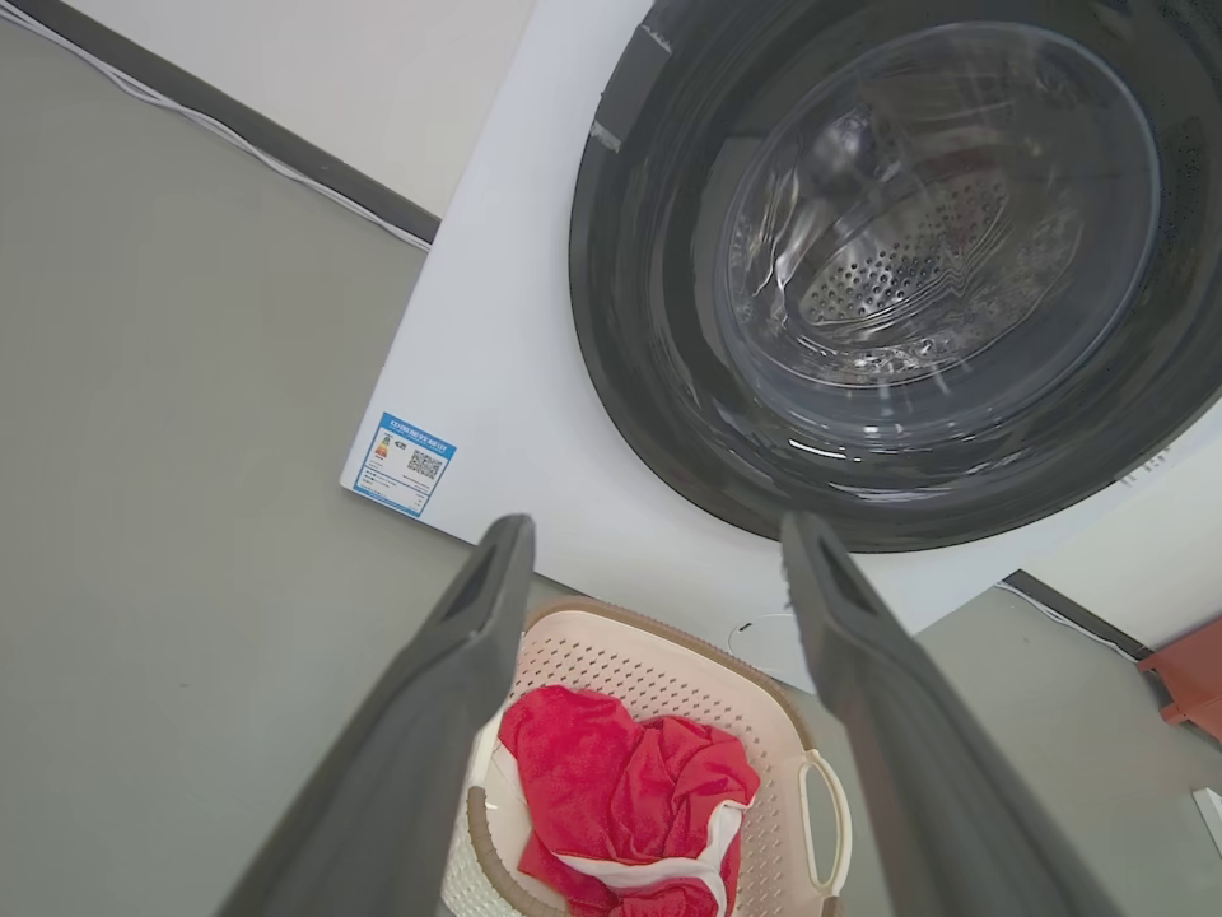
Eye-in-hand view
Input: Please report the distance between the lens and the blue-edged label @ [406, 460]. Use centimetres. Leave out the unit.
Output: 57.1
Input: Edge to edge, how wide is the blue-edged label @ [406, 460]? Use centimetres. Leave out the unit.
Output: 6.8
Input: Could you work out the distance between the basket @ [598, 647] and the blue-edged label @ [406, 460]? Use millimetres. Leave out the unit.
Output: 245
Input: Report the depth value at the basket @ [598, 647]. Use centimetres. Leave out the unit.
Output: 56.4
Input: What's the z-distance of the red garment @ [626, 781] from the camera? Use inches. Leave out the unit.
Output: 20.3
